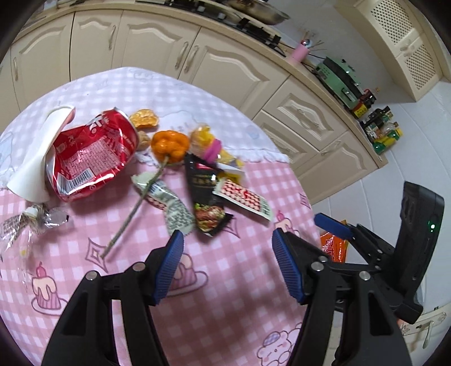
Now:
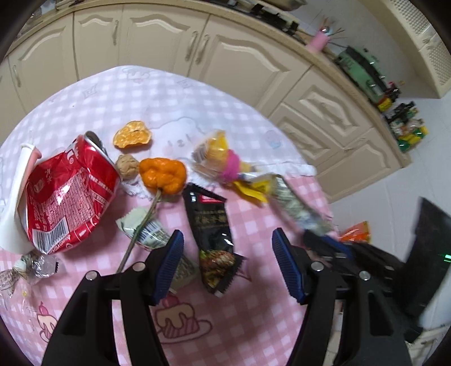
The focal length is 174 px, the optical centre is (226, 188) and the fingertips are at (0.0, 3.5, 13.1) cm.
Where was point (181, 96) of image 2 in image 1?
[179, 95]
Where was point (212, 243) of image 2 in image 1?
[206, 200]
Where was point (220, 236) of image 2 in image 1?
[212, 195]
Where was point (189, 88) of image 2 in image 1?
[185, 90]
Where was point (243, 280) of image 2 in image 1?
[233, 236]
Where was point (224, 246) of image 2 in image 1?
[215, 202]
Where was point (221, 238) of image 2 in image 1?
[213, 197]
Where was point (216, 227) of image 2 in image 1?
[209, 188]
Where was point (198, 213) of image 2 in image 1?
[195, 176]
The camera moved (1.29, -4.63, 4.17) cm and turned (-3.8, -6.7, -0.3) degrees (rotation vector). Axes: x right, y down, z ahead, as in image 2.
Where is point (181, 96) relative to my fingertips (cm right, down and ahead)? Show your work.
Same point in image 1: (179, 95)
Lens distortion: too large to triangulate
Depth ~ 20.5 cm
Right of the camera ~ -6.1 cm
Down from the camera ~ -12.5 cm
From the fingertips = (right, down, depth) - fingertips = (-6.1, -12.5, 20.5) - (0.0, 3.5, 13.1) = (-6.1, -16.0, 7.4) cm
Would closing now pinch that exact spot? no
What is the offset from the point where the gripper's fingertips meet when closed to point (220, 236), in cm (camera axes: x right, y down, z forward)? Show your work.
Same point in image 1: (212, 195)
Lens distortion: small
Without the rotation = (212, 195) rotated by (3.8, 6.7, 0.3) degrees = (232, 183)
Parallax in y = 183 - 236 = -53 px
Pixels from centre = 183 - 188 = -5 px
Depth = (focal length * move down - pixels from centre * move ahead) / parallax = (174 * (-4.63) - (-5) * 4.17) / (-53) = (-805.62 - (-20.85)) / (-53) = -784.77 / (-53) = 14.8 cm
Right of the camera = (x - centre x) * depth / focal length = (220 - 226) * 14.8 / 174 = -0.5 cm
Down from the camera = (y - centre y) * depth / focal length = (236 - 188) * 14.8 / 174 = 4.1 cm
From the fingertips = (right, down, depth) - fingertips = (-0.5, 4.1, 14.8) - (0.0, 3.5, 13.1) = (-0.5, 0.6, 1.7) cm
Would closing now pinch that exact spot? no
